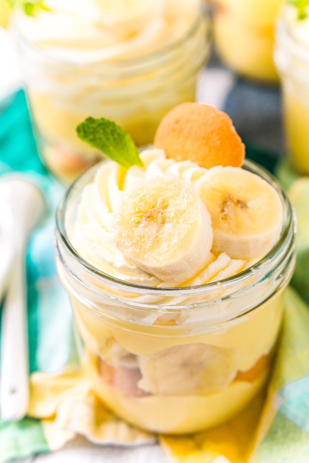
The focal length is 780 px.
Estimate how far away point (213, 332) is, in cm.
28.0
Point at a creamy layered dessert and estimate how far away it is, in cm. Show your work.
Pixel: (174, 272)
Endpoints: (169, 112), (181, 431)
Size in pixels = √((181 − 169)² + (431 − 112)²) = 319 px
Actual size ≈ 11.8 cm
Distance = focal length × actual size ÷ size in pixels = 780 × 11.8 ÷ 319 = 28.9 cm
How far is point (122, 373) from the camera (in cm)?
29.8
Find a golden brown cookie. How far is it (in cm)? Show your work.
Pixel: (200, 136)
Endpoints: (160, 123), (243, 150)
Size in pixels = √((243 − 160)² + (150 − 123)²) = 87 px
Actual size ≈ 3.3 cm
Distance = focal length × actual size ÷ size in pixels = 780 × 3.3 ÷ 87 = 29.6 cm
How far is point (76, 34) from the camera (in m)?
0.384
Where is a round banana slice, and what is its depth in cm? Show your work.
Pixel: (164, 229)
Endpoints: (139, 185), (191, 277)
Size in pixels = √((191 − 139)² + (277 − 185)²) = 106 px
Actual size ≈ 3.6 cm
Distance = focal length × actual size ÷ size in pixels = 780 × 3.6 ÷ 106 = 26.5 cm
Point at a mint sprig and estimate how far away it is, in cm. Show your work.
Pixel: (110, 141)
Endpoints: (81, 122), (143, 164)
Size in pixels = √((143 − 81)² + (164 − 122)²) = 75 px
Actual size ≈ 2.9 cm
Distance = focal length × actual size ÷ size in pixels = 780 × 2.9 ÷ 75 = 30.2 cm
